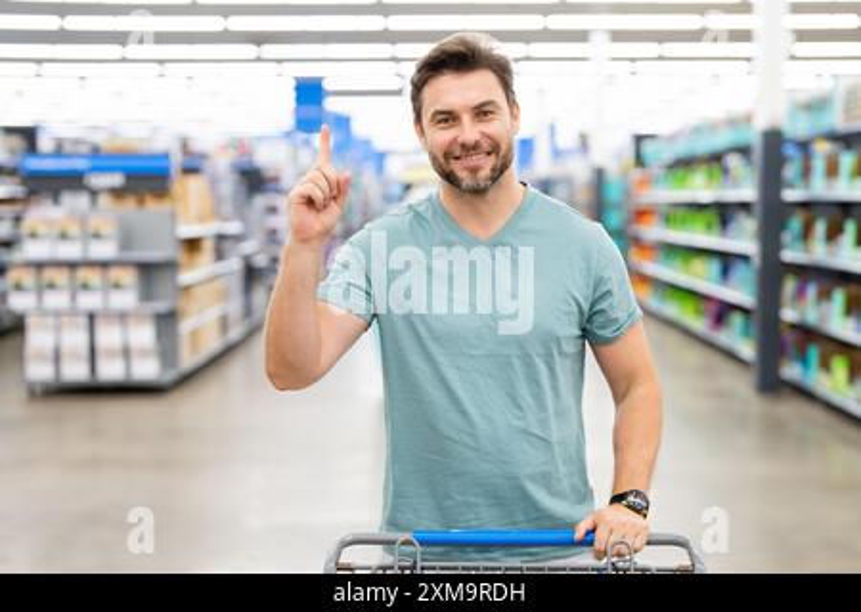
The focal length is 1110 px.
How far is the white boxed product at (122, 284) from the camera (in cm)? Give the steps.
Opposite edges: (122, 265), (122, 308)
Actual size ≈ 33.3 cm
Size in pixels = 308 - 265 = 43 px
Depth = focal length × actual size / size in pixels = 1110 × 33.3 / 43 = 859.6 cm
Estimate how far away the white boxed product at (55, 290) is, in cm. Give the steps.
Opposite edges: (55, 265), (55, 308)
Actual size ≈ 32.9 cm
Size in pixels = 308 - 265 = 43 px
Depth = focal length × actual size / size in pixels = 1110 × 32.9 / 43 = 849.3 cm
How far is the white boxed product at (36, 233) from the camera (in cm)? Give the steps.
Opposite edges: (39, 209), (39, 258)
Actual size ≈ 37.6 cm
Size in pixels = 258 - 209 = 49 px
Depth = focal length × actual size / size in pixels = 1110 × 37.6 / 49 = 851.8 cm
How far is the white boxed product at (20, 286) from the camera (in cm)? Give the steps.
Opposite edges: (19, 265), (21, 313)
Actual size ≈ 36.9 cm
Size in pixels = √((21 - 19)² + (313 - 265)²) = 48 px
Depth = focal length × actual size / size in pixels = 1110 × 36.9 / 48 = 853.3 cm
